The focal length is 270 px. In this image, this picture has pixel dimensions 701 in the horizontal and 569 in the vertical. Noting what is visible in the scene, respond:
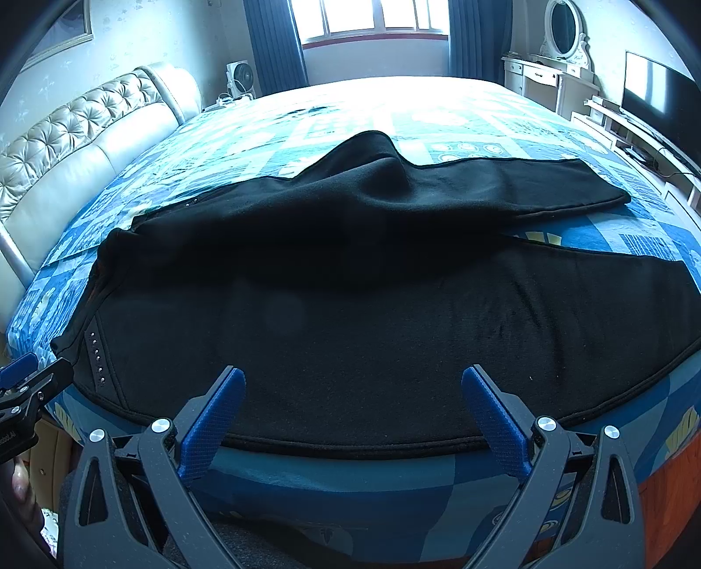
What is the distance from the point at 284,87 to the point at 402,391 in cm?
320.2

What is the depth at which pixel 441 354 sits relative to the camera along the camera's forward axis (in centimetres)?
15.1

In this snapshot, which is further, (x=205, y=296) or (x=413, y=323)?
(x=205, y=296)

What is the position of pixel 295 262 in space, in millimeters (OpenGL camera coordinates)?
(-47, 24, -213)

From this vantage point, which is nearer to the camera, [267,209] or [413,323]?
[413,323]

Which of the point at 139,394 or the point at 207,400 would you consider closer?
the point at 207,400

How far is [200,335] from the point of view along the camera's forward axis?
183 millimetres

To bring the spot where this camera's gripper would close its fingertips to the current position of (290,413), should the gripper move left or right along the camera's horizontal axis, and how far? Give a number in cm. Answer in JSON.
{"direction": "left", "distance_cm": 3.8}

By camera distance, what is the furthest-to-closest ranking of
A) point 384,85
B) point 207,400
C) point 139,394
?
1. point 384,85
2. point 139,394
3. point 207,400

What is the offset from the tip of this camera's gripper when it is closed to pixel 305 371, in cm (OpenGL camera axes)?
(-3.1, -1.2, -2.8)

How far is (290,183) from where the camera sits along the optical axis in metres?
0.302

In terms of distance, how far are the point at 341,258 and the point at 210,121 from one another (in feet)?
4.533

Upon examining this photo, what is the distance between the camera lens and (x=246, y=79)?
1.879 metres

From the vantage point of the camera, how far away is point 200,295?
20.7 centimetres

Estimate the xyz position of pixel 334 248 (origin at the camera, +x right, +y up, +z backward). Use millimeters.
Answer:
(-15, 35, -216)

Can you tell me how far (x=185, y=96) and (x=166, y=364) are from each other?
185.2 cm

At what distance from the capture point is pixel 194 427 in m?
0.065

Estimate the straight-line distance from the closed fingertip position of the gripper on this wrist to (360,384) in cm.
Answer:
2.4

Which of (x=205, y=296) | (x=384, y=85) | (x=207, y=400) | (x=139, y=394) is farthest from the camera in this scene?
(x=384, y=85)

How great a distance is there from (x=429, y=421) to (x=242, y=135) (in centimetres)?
75.3

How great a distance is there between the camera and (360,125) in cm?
47.1

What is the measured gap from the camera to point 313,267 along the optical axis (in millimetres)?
208

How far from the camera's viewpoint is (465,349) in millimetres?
150

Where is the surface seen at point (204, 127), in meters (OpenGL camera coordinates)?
(-0.689, 0.762, -0.919)

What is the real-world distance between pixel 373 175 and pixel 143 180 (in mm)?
807

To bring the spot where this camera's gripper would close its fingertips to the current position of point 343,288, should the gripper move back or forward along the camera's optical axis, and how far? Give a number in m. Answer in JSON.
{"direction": "forward", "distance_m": 0.063}

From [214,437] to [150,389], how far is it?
13.5 centimetres
